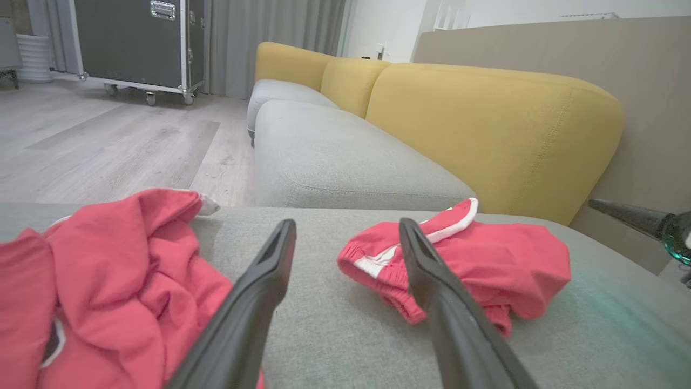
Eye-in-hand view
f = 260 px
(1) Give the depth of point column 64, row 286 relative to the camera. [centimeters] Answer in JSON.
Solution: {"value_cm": 14}
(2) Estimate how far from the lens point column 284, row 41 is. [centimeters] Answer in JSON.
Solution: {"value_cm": 293}
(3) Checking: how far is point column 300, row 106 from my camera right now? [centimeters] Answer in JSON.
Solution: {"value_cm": 120}
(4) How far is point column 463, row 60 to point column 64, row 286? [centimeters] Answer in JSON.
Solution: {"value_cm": 156}
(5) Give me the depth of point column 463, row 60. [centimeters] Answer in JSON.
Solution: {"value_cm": 128}
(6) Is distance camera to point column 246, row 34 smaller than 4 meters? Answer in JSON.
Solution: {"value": true}
